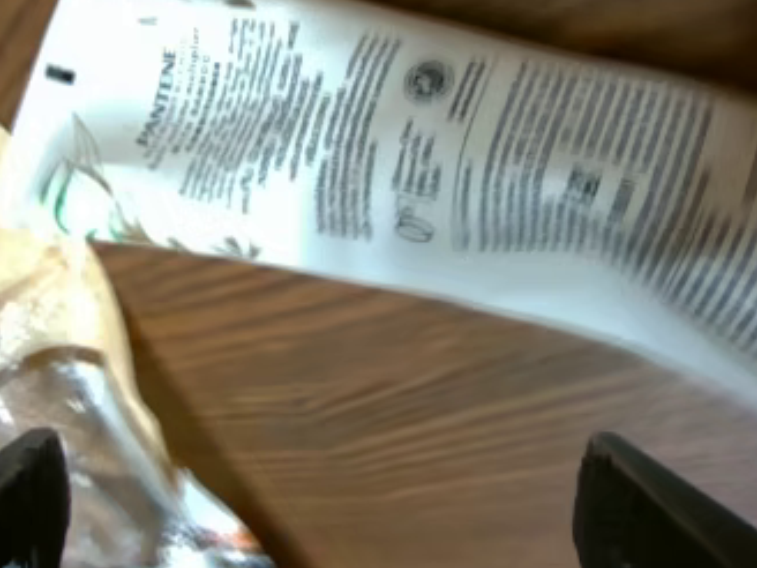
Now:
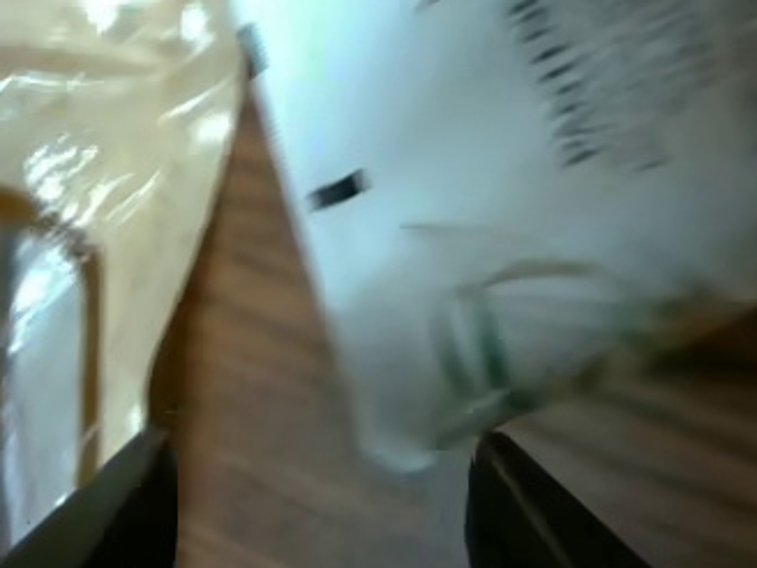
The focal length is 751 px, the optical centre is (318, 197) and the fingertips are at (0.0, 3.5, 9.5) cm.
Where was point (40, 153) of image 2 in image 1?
[41, 327]
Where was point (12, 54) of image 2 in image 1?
[6, 294]
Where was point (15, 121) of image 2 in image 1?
[24, 321]
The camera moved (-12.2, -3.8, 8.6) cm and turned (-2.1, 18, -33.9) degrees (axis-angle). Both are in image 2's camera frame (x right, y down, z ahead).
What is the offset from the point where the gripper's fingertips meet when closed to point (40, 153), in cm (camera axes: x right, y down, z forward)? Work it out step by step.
Same point in image 1: (41, 327)
Lens distortion: small
With the camera's turn undone = (41, 327) rotated by (2.1, -18, 33.9) degrees = (-284, 34)
Disparity in x = -284 − 40 = -324 px
Pixels from centre = -284 − 318 = -602 px
Depth = (focal length × move right − pixels from centre × move ahead) / disparity = (751 × (-12.2) − (-602) × 8.6) / (-324) = (-9162.2 − (-5177.2)) / (-324) = -3985 / (-324) = 12.3 cm
Right of the camera = (x − centre x) × depth / focal length = (40 − 318) × 12.3 / 751 = -4.6 cm
Down from the camera = (y − centre y) × depth / focal length = (153 − 197) × 12.3 / 751 = -0.7 cm
From the fingertips = (right, down, depth) − fingertips = (-4.6, -0.7, 12.3) − (0.0, 3.5, 9.5) = (-4.6, -4.2, 2.8) cm
Between the fingers? no
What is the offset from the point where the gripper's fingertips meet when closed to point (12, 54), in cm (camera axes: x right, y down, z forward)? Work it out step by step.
Same point in image 1: (6, 294)
Lens distortion: small
With the camera's turn undone = (6, 294) rotated by (2.1, -18, 33.9) degrees = (-303, -24)
Disparity in x = -303 − 12 = -315 px
Pixels from centre = -303 − 318 = -621 px
Depth = (focal length × move right − pixels from centre × move ahead) / disparity = (751 × (-12.2) − (-621) × 8.6) / (-315) = (-9162.2 − (-5340.6)) / (-315) = -3821.6 / (-315) = 12.1 cm
Right of the camera = (x − centre x) × depth / focal length = (12 − 318) × 12.1 / 751 = -4.9 cm
Down from the camera = (y − centre y) × depth / focal length = (54 − 197) × 12.1 / 751 = -2.3 cm
From the fingertips = (right, down, depth) − fingertips = (-4.9, -2.3, 12.1) − (0.0, 3.5, 9.5) = (-4.9, -5.8, 2.6) cm
Between the fingers? no
